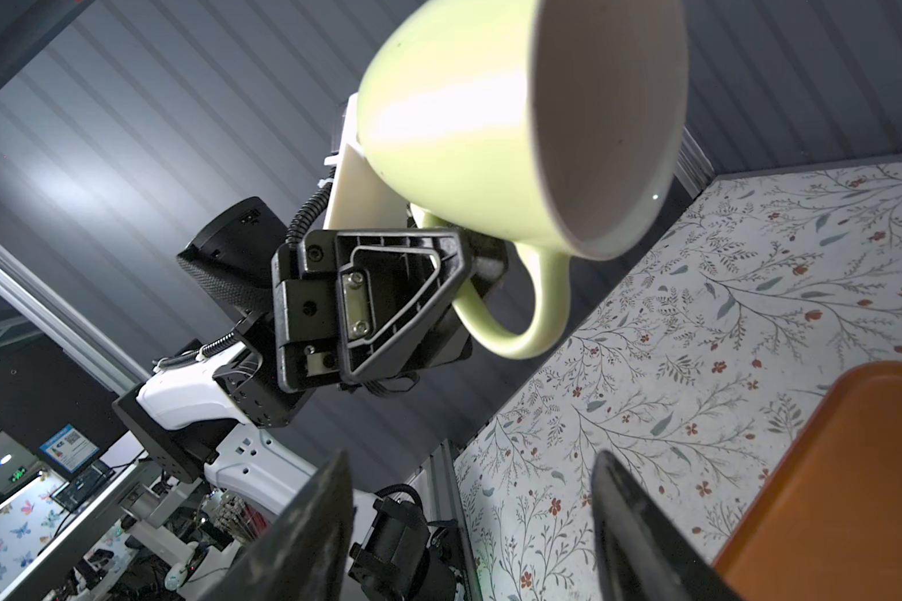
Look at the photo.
Quick one: in the image, is the orange tray near (896, 508) down or up from the green mug?
A: up
B: down
=> B
Taking the orange tray near (896, 508) as the fixed target, in which direction, right or left, must the green mug travel within the frame?
A: left
B: right
=> B
Can you tell whether the orange tray near (896, 508) is farther from the camera or closer to it than the green mug?
A: closer
B: farther
=> B
